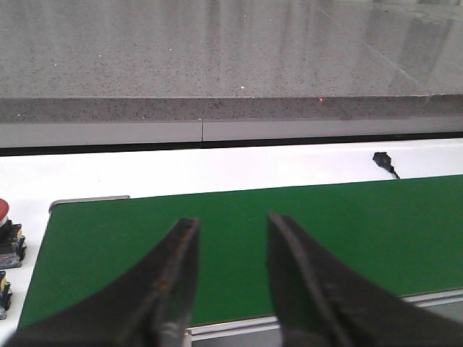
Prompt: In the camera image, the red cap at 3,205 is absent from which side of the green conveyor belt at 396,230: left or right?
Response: right

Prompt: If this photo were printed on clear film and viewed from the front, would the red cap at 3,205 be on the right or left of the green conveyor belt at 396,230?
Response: left

